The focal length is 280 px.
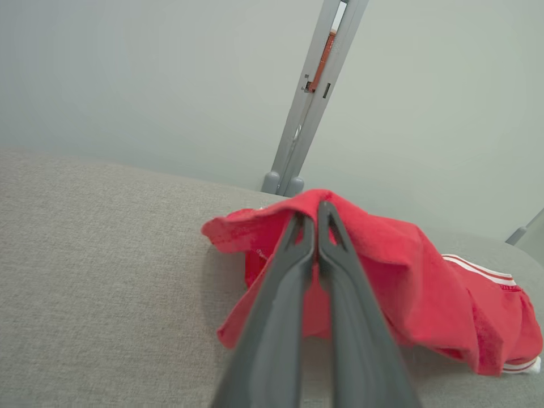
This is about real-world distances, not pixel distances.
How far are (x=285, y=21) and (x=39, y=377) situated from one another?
606 millimetres

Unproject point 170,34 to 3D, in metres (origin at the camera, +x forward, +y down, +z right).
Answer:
(0.538, -0.327, -0.195)

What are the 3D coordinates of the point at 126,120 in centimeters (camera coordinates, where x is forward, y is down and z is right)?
(64.1, -18.5, -32.1)

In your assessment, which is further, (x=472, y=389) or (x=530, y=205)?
(x=530, y=205)

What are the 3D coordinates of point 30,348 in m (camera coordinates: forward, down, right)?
(0.205, 0.101, -0.168)

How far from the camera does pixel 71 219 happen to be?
0.986 feet

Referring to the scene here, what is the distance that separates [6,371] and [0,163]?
264 millimetres

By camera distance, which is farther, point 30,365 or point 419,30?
point 419,30

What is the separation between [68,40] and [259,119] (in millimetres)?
390

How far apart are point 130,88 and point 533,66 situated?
939 millimetres

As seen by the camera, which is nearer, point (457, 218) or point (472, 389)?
point (472, 389)

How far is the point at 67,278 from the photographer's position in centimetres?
25.1

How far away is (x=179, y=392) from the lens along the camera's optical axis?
205mm

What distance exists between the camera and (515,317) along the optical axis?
0.876 feet

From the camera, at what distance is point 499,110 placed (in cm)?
64.7

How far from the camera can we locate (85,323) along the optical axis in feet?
0.742

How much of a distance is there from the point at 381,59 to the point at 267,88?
0.259 metres

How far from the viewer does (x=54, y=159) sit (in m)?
0.382

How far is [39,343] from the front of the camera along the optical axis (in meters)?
0.209

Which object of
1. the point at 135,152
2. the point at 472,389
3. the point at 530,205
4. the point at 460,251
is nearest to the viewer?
the point at 472,389

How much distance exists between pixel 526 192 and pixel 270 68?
3.056 ft

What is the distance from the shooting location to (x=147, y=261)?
281mm

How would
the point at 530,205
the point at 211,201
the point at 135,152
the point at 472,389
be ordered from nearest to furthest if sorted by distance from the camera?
the point at 472,389
the point at 211,201
the point at 135,152
the point at 530,205
